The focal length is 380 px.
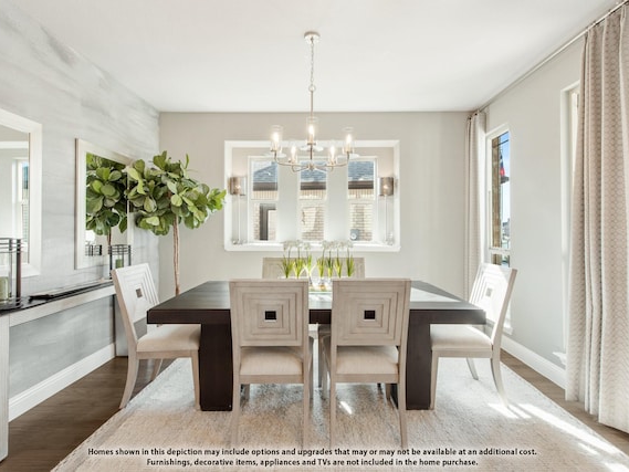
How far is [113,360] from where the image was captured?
11.7ft

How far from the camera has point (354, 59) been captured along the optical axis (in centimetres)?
317

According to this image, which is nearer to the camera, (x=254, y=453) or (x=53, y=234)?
(x=254, y=453)

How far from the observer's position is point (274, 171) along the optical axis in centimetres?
498

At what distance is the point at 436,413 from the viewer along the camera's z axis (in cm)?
249

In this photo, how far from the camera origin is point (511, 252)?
377 cm

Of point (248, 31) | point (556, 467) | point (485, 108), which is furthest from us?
point (485, 108)

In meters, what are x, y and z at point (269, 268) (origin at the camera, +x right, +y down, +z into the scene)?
(-0.44, 0.31, 3.67)

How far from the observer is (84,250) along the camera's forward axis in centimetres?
319

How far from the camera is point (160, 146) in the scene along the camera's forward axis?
4.65 metres

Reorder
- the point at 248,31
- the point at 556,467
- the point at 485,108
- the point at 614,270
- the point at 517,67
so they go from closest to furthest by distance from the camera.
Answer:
the point at 556,467 < the point at 614,270 < the point at 248,31 < the point at 517,67 < the point at 485,108

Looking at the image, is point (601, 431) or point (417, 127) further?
point (417, 127)

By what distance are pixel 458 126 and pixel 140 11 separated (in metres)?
3.59

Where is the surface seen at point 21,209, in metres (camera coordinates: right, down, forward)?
(-1.96, -0.18, 2.52)

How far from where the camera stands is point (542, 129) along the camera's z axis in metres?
3.24

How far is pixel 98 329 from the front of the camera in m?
3.44

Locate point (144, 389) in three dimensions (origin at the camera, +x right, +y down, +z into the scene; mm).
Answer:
(-1281, 1155, 2840)

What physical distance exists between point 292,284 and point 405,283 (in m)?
0.60

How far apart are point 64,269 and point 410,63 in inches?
130

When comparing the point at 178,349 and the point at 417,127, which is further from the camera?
the point at 417,127

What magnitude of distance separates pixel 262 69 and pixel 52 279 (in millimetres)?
2405

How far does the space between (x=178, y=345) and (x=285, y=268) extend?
108 centimetres

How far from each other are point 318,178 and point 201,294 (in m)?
2.61
